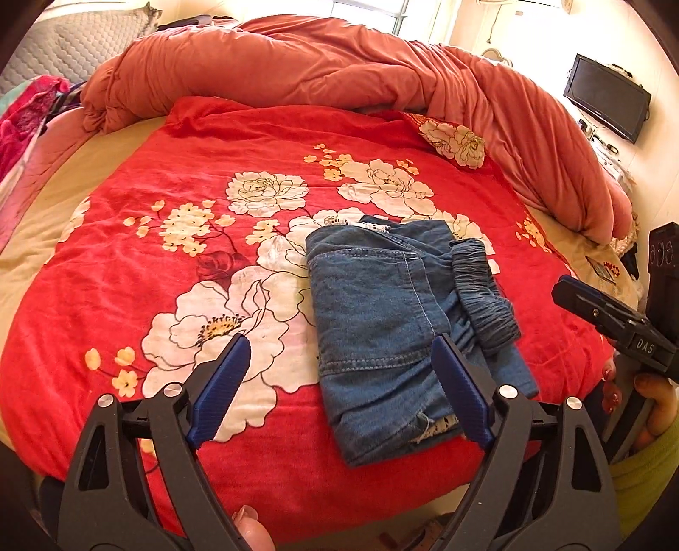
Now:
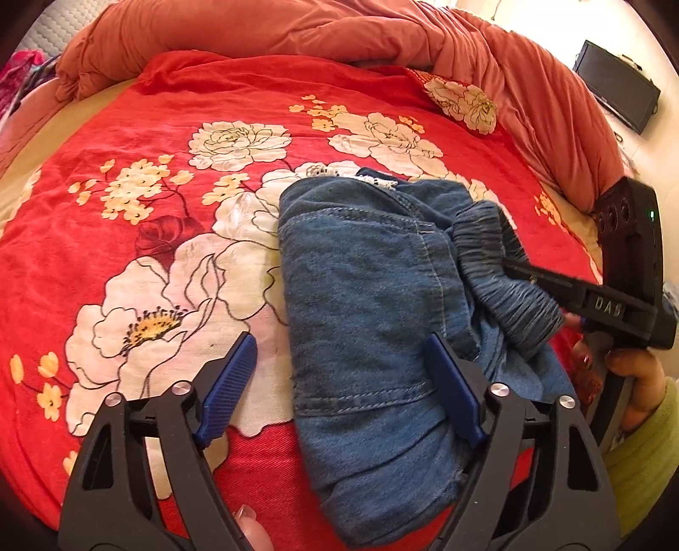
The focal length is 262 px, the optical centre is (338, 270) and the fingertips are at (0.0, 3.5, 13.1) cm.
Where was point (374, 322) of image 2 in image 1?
[371, 317]
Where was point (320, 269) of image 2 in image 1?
[336, 288]
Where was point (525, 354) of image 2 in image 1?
[487, 350]
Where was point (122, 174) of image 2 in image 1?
[173, 214]
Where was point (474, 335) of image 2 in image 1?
[446, 327]
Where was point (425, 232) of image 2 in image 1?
[411, 259]
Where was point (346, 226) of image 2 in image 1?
[353, 261]
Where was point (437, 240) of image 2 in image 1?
[418, 267]
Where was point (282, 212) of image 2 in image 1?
[309, 251]
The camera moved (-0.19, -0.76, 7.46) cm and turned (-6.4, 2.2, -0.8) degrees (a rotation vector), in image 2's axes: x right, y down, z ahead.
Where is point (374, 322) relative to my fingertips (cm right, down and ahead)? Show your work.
In image 1: (371, 317)
Lens distortion: small
Without the rotation = (371, 317) rotated by (6.4, -2.2, 0.8) degrees = (360, 288)
Parallax in y = 288 - 322 = -34 px
Pixels from centre = 288 - 270 = 18 px
Depth = (focal length × move down - pixels from centre × move ahead) / parallax = (262 × (-0.76) - 18 × 7.46) / (-34) = (-199.12 - 134.28) / (-34) = -333.4 / (-34) = 9.8 cm
Right of the camera = (x - centre x) × depth / focal length = (374 - 338) × 9.8 / 262 = 1.3 cm
Down from the camera = (y - centre y) × depth / focal length = (322 - 270) × 9.8 / 262 = 1.9 cm
Offset = (right, down, depth) - fingertips = (1.3, 1.9, 9.8) - (0.0, 3.5, 13.1) = (1.3, -1.6, -3.3) cm
Between the fingers? no
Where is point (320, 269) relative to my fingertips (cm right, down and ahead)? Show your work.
In image 1: (336, 288)
Lens distortion: small
Without the rotation = (336, 288) rotated by (6.4, -2.2, 0.8) degrees = (326, 259)
Parallax in y = 259 - 269 = -10 px
Pixels from centre = 259 - 270 = -11 px
Depth = (focal length × move down - pixels from centre × move ahead) / parallax = (262 × (-0.76) - (-11) × 7.46) / (-10) = (-199.12 - (-82.06)) / (-10) = -117.06 / (-10) = 11.7 cm
Right of the camera = (x - centre x) × depth / focal length = (320 - 338) × 11.7 / 262 = -0.8 cm
Down from the camera = (y - centre y) × depth / focal length = (269 - 270) × 11.7 / 262 = 0.0 cm
Offset = (right, down, depth) - fingertips = (-0.8, 0.0, 11.7) - (0.0, 3.5, 13.1) = (-0.8, -3.5, -1.4) cm
Between the fingers? no
